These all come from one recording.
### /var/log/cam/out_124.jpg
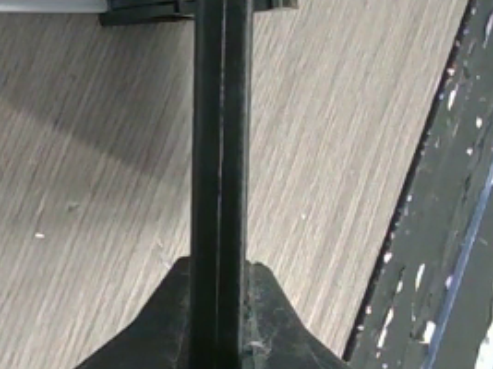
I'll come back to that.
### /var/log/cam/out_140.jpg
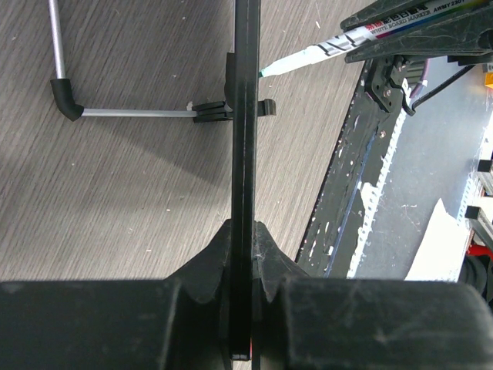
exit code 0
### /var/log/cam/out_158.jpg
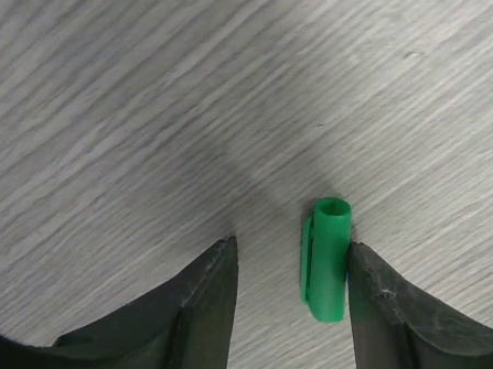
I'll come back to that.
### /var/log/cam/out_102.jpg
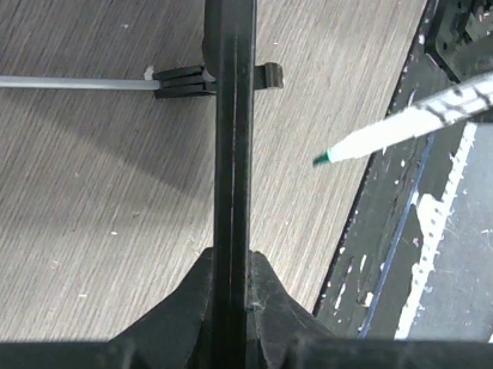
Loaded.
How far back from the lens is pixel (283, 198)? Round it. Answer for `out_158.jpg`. 14 centimeters.
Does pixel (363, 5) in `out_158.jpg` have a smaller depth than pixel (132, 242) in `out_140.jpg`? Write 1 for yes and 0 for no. 1
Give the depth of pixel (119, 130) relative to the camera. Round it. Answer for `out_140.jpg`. 23 centimeters.
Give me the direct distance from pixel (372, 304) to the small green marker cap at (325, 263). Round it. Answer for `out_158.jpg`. 5 centimeters.
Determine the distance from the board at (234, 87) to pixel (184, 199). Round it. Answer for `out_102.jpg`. 22 centimeters.
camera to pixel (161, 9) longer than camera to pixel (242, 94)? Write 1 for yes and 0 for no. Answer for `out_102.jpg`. 1
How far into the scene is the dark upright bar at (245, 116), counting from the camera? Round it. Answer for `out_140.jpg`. 8 centimeters.
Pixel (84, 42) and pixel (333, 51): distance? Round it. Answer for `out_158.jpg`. 6 centimeters.
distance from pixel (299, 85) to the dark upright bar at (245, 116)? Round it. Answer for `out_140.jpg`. 29 centimeters.
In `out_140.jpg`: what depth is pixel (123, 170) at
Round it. 24 centimeters.
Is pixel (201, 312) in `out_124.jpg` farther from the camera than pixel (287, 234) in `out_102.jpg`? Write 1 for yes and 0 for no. 0
